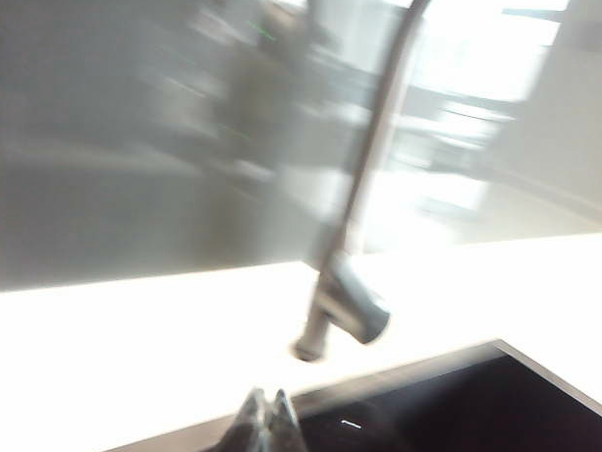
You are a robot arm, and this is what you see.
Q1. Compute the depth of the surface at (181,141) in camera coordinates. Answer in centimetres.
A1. About 37.8 centimetres.

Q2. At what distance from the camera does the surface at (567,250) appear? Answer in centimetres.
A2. About 84.1 centimetres.

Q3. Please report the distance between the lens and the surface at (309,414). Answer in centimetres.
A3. About 36.5 centimetres.

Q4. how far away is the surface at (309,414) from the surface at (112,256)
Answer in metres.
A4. About 0.210 metres.

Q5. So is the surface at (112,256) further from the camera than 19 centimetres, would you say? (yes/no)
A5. Yes.

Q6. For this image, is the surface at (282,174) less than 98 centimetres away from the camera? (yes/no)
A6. Yes.

